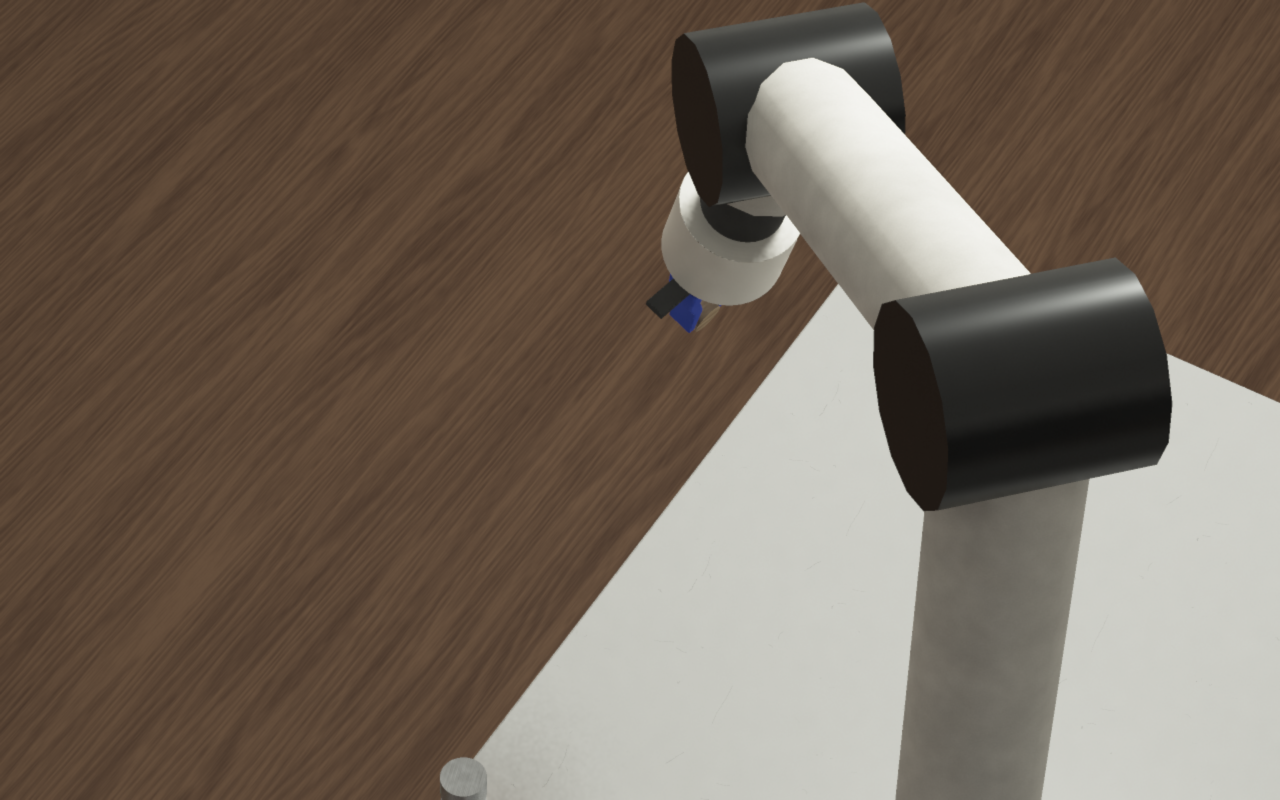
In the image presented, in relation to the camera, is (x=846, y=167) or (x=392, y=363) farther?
(x=392, y=363)

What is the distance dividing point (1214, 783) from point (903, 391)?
36.98 inches

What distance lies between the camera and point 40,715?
324.7cm

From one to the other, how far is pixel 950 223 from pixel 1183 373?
3.491ft

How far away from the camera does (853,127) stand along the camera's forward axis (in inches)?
70.83

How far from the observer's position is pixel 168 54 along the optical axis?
3900mm

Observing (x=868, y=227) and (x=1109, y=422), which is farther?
(x=868, y=227)

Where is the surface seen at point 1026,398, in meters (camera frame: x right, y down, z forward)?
(0.185, -0.001, 1.524)

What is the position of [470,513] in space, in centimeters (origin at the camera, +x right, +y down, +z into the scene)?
(-18.3, 12.3, 344.1)

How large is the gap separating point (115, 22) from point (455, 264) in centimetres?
59.0

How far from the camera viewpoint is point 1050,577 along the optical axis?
1626 mm

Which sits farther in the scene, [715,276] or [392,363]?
[392,363]

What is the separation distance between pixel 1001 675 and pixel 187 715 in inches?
67.86

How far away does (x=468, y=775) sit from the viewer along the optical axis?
2028 mm

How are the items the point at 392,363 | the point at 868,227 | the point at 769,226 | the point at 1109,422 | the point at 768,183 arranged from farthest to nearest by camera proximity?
the point at 392,363 > the point at 769,226 > the point at 768,183 > the point at 868,227 > the point at 1109,422

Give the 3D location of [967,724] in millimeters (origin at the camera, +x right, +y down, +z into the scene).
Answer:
(175, 173, 1697)

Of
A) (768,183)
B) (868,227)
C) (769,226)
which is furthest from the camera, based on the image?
(769,226)

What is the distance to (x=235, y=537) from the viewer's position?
3.41 metres

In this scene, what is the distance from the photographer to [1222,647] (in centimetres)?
249.5

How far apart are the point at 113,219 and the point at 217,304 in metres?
0.19

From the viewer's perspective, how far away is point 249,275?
3661 mm

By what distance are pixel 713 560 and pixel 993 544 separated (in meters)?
0.94

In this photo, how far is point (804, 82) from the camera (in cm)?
187.0
